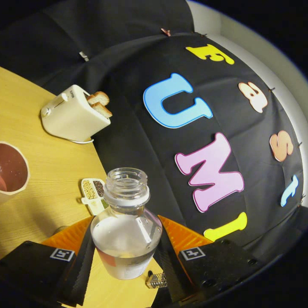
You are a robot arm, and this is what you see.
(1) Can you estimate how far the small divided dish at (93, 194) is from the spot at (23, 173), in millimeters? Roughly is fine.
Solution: The estimated distance from the small divided dish at (93, 194) to the spot at (23, 173) is 295 mm.
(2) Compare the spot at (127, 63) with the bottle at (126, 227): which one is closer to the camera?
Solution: Between the spot at (127, 63) and the bottle at (126, 227), the one that comes first in depth is the bottle at (126, 227).
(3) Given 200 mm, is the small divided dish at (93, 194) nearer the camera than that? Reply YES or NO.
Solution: NO
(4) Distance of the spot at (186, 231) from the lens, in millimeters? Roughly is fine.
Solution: Along the camera's viewing axis, the spot at (186, 231) is 102 mm out.
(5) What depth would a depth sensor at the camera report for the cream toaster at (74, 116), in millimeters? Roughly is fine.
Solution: The image puts the cream toaster at (74, 116) at a depth of 353 mm.
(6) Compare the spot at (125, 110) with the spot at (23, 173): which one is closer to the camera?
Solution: Of the spot at (125, 110) and the spot at (23, 173), nearest the camera position is the spot at (23, 173).
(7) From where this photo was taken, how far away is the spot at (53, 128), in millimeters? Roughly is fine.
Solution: The camera sees the spot at (53, 128) at a depth of 348 mm.
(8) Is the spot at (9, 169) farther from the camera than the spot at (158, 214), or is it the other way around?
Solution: Of the spot at (9, 169) and the spot at (158, 214), the one farther from the camera is the spot at (158, 214).
